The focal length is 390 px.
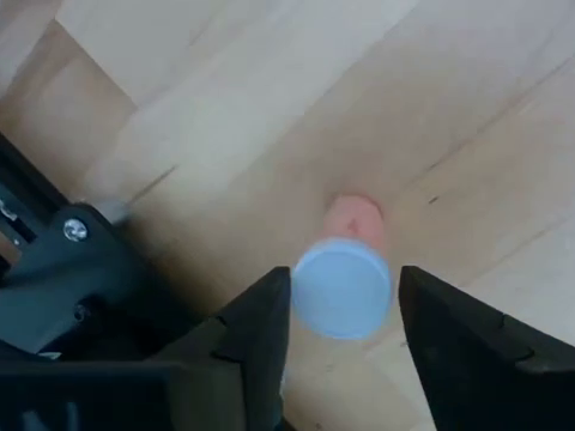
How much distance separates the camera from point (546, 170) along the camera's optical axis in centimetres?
13.4

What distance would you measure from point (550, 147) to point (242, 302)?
0.12m

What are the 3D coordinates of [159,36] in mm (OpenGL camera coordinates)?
(-49, 69, -152)

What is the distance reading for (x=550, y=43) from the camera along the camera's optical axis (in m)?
0.12

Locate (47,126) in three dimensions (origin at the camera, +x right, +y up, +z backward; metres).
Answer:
(-0.106, 0.039, -0.175)

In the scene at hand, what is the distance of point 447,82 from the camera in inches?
5.24

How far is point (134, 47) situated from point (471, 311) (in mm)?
152

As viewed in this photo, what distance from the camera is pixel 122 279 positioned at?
16.2cm

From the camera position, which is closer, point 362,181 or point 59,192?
point 362,181

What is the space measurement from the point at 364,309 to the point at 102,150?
13.6 centimetres

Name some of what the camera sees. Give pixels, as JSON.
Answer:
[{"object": "small pink bottle", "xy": [353, 222]}]

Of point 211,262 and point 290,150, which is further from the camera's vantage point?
point 211,262

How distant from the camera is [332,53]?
5.48 inches

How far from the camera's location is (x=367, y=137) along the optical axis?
0.14 metres

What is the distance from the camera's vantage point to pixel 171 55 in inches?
6.02

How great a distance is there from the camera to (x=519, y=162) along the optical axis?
136mm

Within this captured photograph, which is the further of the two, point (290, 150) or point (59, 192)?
point (59, 192)
